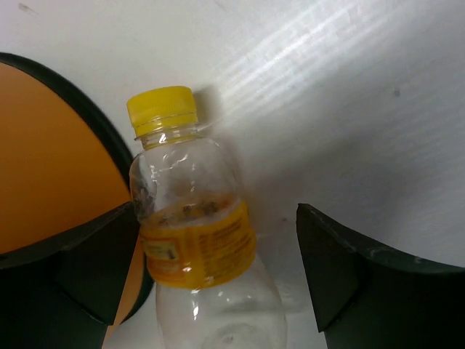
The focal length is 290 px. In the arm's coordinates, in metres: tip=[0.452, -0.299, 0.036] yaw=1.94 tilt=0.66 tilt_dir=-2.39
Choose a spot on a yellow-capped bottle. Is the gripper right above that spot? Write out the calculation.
Yellow-capped bottle: at (219, 301)
Spot straight below the gripper: (216, 209)
Gap right in the image: about 0.010 m
Gap up in the image: about -0.034 m
Image right, in the arm's axes = (cos(yaw), sin(yaw)) = (cos(1.94), sin(1.94)) = (-0.361, 0.933)
Image up, in the arm's axes = (-sin(yaw), cos(yaw)) = (-0.933, -0.361)
Move = gap right * image right + gap up * image up = 0.010 * (-0.361, 0.933) + (-0.034) * (-0.933, -0.361) = (0.028, 0.022) m
Target = tip + move = (0.452, -0.299) + (0.028, 0.022) = (0.480, -0.277) m
Distance to move = sqrt(0.028^2 + 0.022^2) = 0.036 m
Lined up (within 0.02 m)? 0.036 >= 0.02, so no
